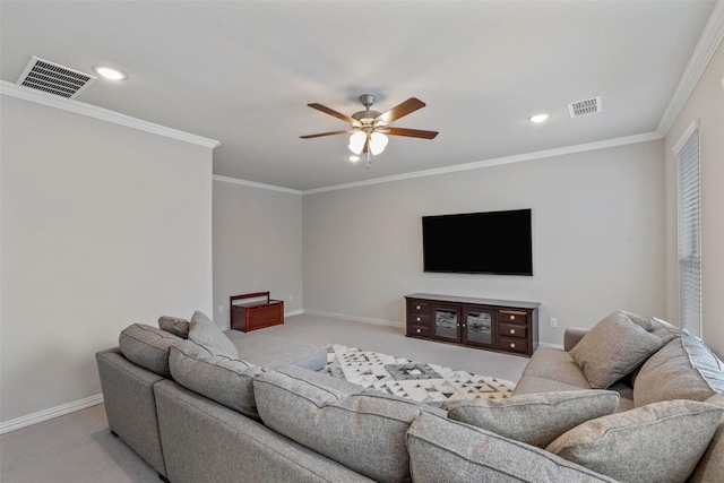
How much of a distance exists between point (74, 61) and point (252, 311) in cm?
400

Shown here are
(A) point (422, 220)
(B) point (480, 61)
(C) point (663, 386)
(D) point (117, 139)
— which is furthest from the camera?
(A) point (422, 220)

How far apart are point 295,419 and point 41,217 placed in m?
2.88

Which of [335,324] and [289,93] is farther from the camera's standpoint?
[335,324]

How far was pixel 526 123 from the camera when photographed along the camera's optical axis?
341 cm

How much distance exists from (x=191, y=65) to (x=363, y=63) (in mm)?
1149

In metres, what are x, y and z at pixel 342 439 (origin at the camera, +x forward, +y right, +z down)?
(1.12, -0.06, 0.65)

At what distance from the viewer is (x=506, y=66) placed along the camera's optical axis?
7.63 feet

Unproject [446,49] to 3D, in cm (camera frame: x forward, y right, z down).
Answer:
(212, 52, -119)

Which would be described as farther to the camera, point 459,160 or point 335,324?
point 335,324

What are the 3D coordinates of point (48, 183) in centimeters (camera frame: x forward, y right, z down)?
(278, -255, -47)

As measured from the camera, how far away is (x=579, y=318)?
14.0 feet

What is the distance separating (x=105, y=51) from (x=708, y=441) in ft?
10.9

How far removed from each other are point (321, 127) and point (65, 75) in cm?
198

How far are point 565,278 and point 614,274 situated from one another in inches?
20.3

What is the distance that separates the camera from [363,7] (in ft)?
5.74

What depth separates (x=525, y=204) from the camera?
181 inches

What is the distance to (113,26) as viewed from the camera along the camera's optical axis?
1.91 meters

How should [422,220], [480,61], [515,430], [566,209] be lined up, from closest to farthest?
[515,430], [480,61], [566,209], [422,220]

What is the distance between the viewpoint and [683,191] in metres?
3.03

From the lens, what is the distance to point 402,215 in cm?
573

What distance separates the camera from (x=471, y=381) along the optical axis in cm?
338
